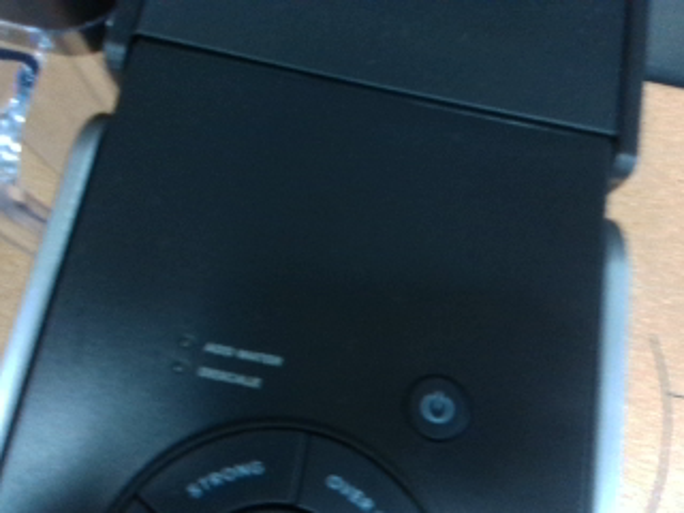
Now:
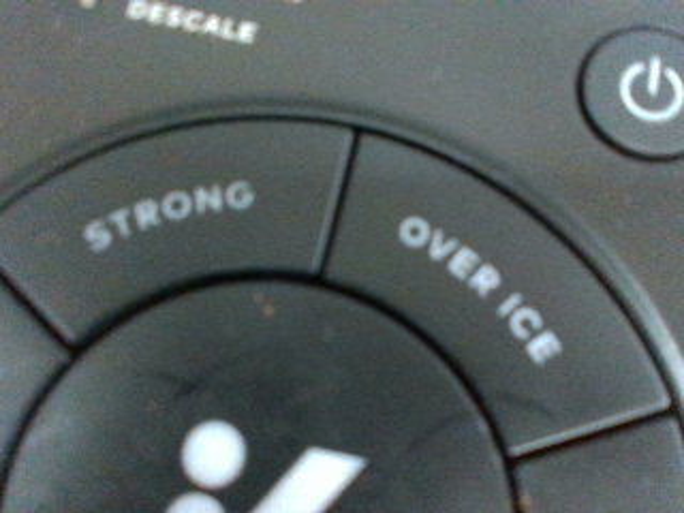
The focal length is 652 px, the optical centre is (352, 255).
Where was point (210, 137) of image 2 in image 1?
[243, 439]
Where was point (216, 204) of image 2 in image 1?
[247, 472]
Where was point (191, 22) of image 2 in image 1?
[229, 377]
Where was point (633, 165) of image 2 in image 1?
[429, 444]
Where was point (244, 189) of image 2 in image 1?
[259, 464]
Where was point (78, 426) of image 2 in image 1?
out of view
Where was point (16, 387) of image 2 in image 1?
out of view
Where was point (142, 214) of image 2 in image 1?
[214, 479]
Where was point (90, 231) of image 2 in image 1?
[192, 488]
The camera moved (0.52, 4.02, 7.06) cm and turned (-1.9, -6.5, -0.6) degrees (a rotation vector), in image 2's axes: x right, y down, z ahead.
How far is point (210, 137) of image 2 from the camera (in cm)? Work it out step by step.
In image 1: (243, 439)
Lens distortion: small
With the camera's turn undone = (243, 439) rotated by (1.9, 6.5, 0.6) degrees = (317, 413)
Shift in y = 413 - 137 = 276 px
Pixels from centre = 413 - 255 = 158 px
Depth = (focal length * move down - pixels from centre * move ahead) / shift = (652 * 4.02 - 158 * 7.06) / 276 = (2621.04 - 1115.48) / 276 = 1505.56 / 276 = 5.5 cm
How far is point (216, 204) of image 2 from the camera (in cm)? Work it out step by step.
In image 1: (247, 472)
Lens distortion: small
With the camera's turn undone = (247, 472) rotated by (1.9, 6.5, 0.6) degrees = (320, 445)
Shift in y = 445 - 204 = 241 px
Pixels from centre = 445 - 255 = 190 px
Depth = (focal length * move down - pixels from centre * move ahead) / shift = (652 * 4.02 - 190 * 7.06) / 241 = (2621.04 - 1341.4) / 241 = 1279.64 / 241 = 5.3 cm
